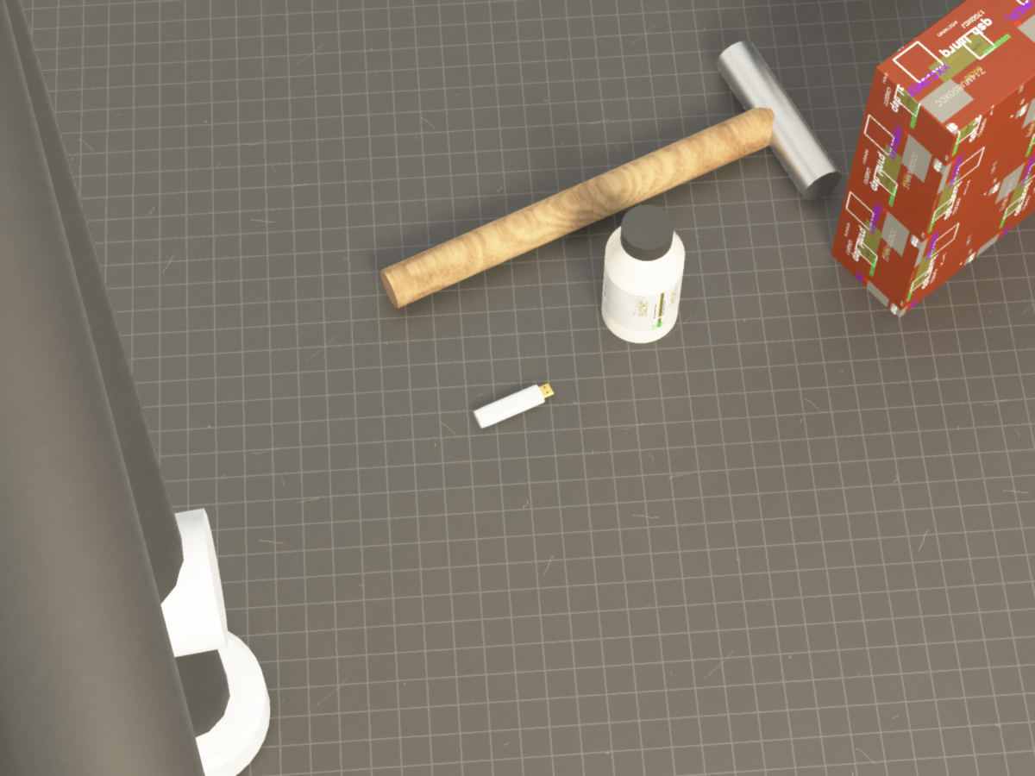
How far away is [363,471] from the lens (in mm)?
1304

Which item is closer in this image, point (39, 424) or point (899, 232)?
point (39, 424)

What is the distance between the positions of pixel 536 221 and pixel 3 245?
80.5cm

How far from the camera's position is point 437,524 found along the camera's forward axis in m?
1.29

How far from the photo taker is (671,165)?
4.502ft

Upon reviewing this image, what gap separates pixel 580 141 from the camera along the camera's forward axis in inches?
55.47

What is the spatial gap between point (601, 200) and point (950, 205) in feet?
0.72

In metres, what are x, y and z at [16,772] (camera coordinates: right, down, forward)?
(-0.122, 0.094, 0.547)

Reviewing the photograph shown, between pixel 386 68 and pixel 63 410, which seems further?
pixel 386 68

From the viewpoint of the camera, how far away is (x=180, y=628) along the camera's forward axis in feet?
3.43

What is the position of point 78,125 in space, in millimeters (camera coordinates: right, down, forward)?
(-277, -166, 1415)

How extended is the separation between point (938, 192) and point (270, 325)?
0.41 metres

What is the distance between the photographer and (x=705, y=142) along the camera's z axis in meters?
1.38

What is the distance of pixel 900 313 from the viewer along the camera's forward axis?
134.5 cm

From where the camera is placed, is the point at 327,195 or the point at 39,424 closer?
the point at 39,424

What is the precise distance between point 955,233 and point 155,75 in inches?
20.30

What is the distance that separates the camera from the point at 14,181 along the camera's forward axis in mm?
570
